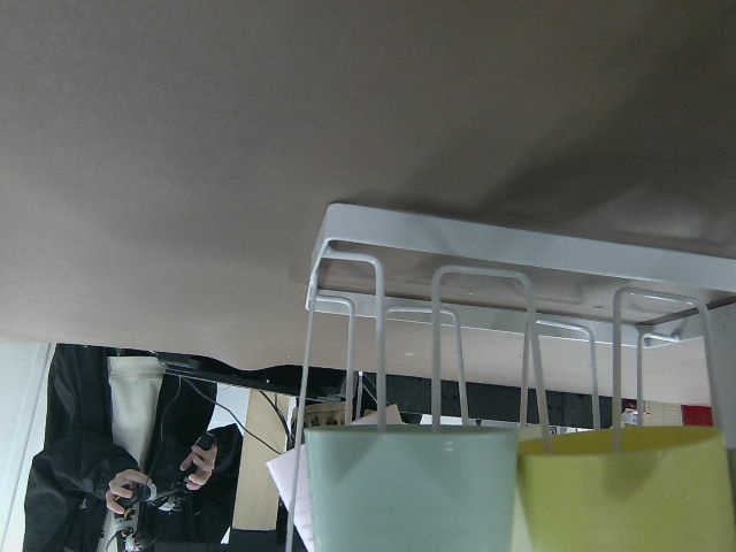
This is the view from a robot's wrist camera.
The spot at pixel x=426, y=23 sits 4.4 inches from the camera.
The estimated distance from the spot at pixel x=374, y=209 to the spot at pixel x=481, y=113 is 2.7 inches.
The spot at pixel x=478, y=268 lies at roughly 9.0 inches from the camera.
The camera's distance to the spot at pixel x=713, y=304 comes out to 10.9 inches.
